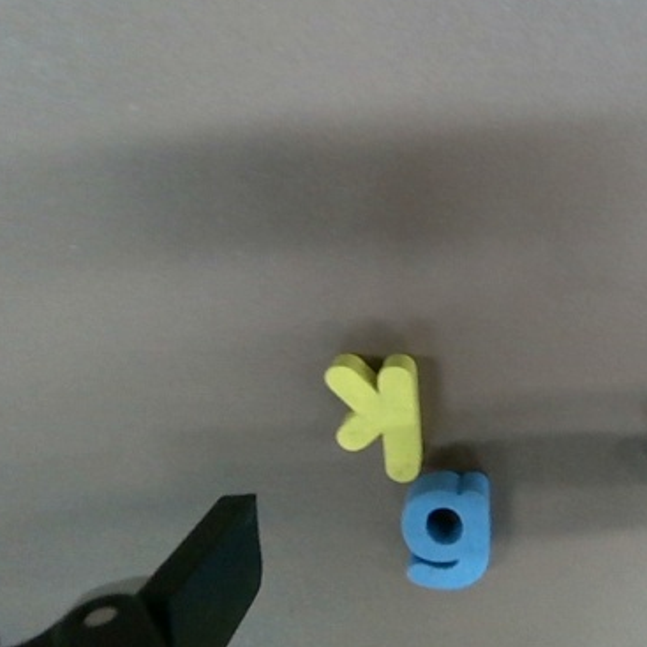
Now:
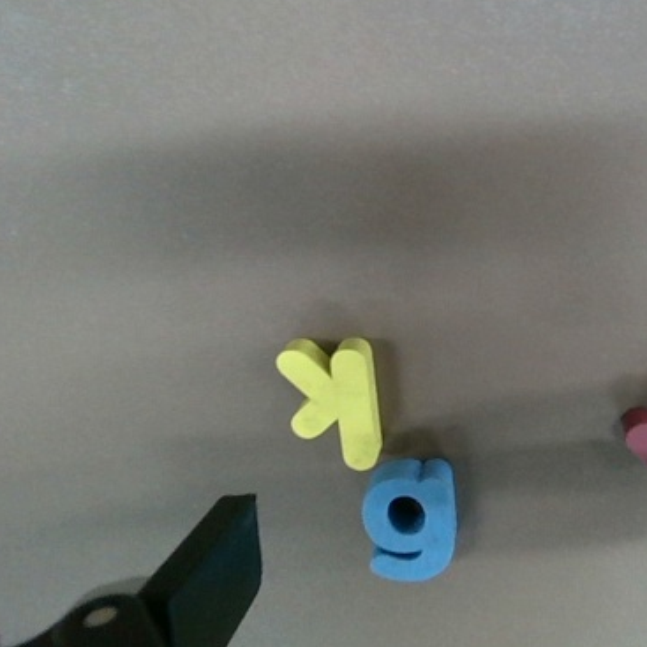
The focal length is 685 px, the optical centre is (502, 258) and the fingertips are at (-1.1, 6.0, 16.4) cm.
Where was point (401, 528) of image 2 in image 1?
[439, 538]
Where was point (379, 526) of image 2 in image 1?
[418, 536]
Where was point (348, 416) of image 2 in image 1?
[392, 431]
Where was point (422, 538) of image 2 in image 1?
[458, 548]
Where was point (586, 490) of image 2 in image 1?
[618, 506]
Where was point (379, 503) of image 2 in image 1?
[418, 514]
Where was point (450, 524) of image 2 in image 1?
[485, 535]
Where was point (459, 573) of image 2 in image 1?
[491, 582]
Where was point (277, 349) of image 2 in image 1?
[322, 361]
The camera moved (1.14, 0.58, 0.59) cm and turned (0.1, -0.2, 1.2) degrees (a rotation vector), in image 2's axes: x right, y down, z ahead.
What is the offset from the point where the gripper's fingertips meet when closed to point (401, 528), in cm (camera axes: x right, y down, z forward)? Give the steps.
In image 1: (439, 538)
Lens distortion: small
Without the rotation = (439, 538) rotated by (-0.1, 0.2, -1.2) degrees = (447, 541)
Parallax in x = 447 − 401 = 46 px
Pixels from centre = 447 − 502 = -55 px
Depth = (focal length × move right − pixels from centre × move ahead) ÷ parallax = (685 × 1.14 − (-55) × 0.59) ÷ 46 = (780.9 − (-32.45)) ÷ 46 = 813.35 ÷ 46 = 17.7 cm
Right of the camera = (x − centre x) × depth ÷ focal length = (401 − 502) × 17.7 ÷ 685 = -2.6 cm
Down from the camera = (y − centre y) × depth ÷ focal length = (528 − 258) × 17.7 ÷ 685 = 7.0 cm
From the fingertips = (right, down, depth) − fingertips = (-2.6, 7.0, 17.7) − (-1.1, 6.0, 16.4) = (-1.5, 1.0, 1.3) cm
Between the fingers? maybe
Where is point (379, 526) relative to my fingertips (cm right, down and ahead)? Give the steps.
In image 1: (418, 536)
Lens distortion: small
Without the rotation = (418, 536) rotated by (-0.1, 0.2, -1.2) degrees = (426, 539)
Parallax in x = 426 − 379 = 47 px
Pixels from centre = 426 − 502 = -76 px
Depth = (focal length × move right − pixels from centre × move ahead) ÷ parallax = (685 × 1.14 − (-76) × 0.59) ÷ 47 = (780.9 − (-44.84)) ÷ 47 = 825.74 ÷ 47 = 17.6 cm
Right of the camera = (x − centre x) × depth ÷ focal length = (379 − 502) × 17.6 ÷ 685 = -3.2 cm
Down from the camera = (y − centre y) × depth ÷ focal length = (526 − 258) × 17.6 ÷ 685 = 6.9 cm
From the fingertips = (right, down, depth) − fingertips = (-3.2, 6.9, 17.6) − (-1.1, 6.0, 16.4) = (-2.1, 0.9, 1.2) cm
Between the fingers? maybe
